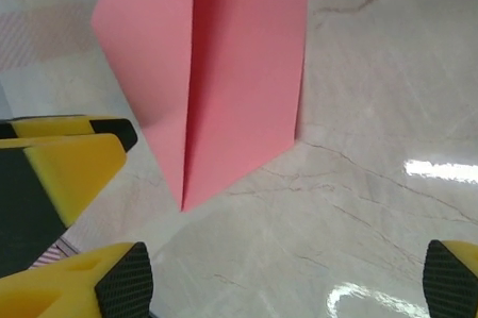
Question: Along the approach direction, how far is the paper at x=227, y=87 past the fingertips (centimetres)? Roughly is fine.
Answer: 10 cm

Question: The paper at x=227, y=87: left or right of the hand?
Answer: Left

